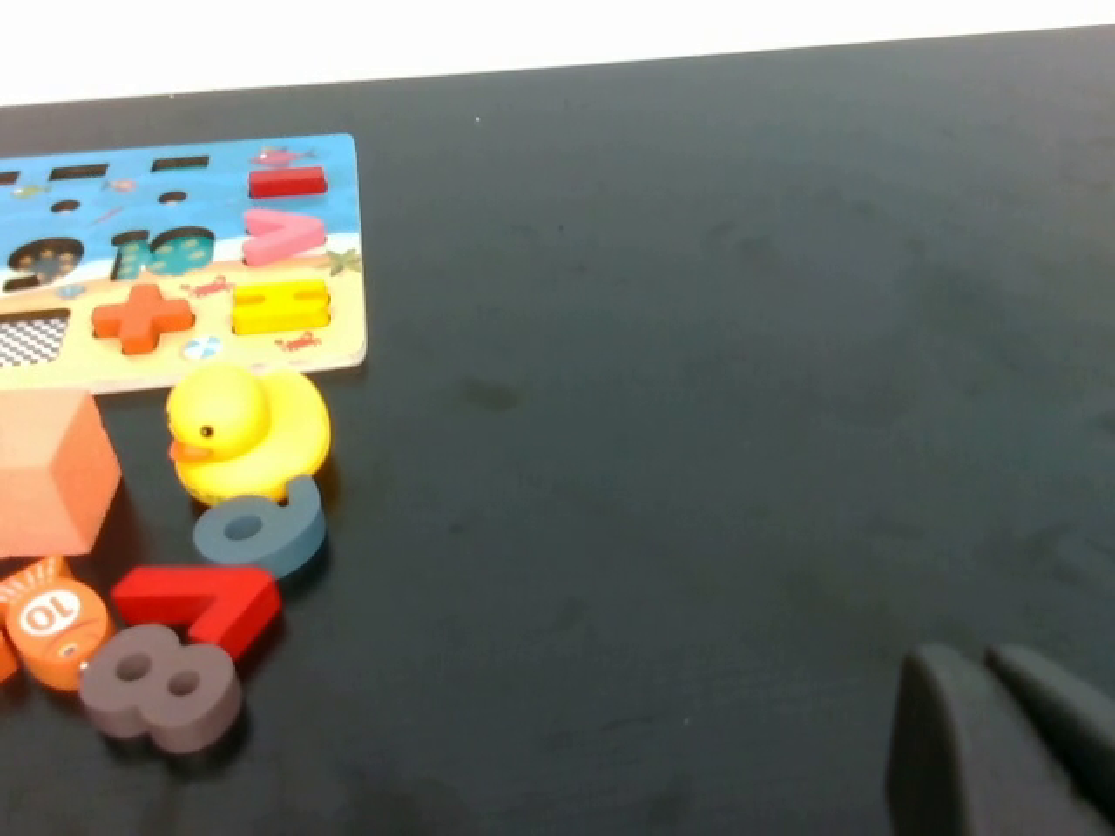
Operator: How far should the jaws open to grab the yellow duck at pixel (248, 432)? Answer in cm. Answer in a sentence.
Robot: A grasp on the yellow duck at pixel (248, 432) requires a jaw opening of about 4.3 cm.
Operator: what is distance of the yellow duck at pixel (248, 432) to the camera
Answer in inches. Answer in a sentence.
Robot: In this image, the depth of the yellow duck at pixel (248, 432) is roughly 11.7 in.
